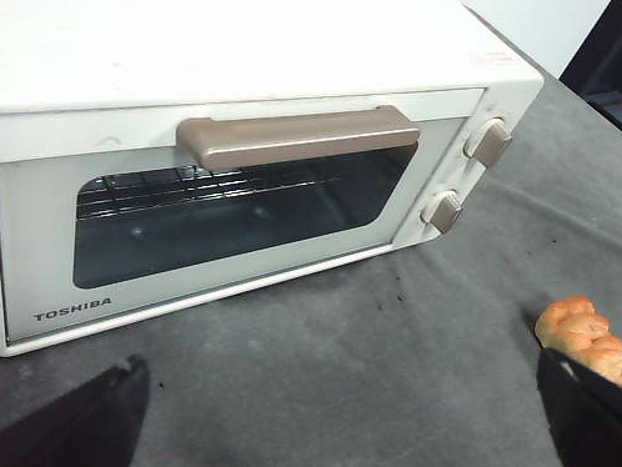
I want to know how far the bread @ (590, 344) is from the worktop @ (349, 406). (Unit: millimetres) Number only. 217
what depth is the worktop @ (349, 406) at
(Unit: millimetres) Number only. 402
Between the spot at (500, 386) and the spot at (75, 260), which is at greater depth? spot at (500, 386)
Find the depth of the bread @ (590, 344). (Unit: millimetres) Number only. 463
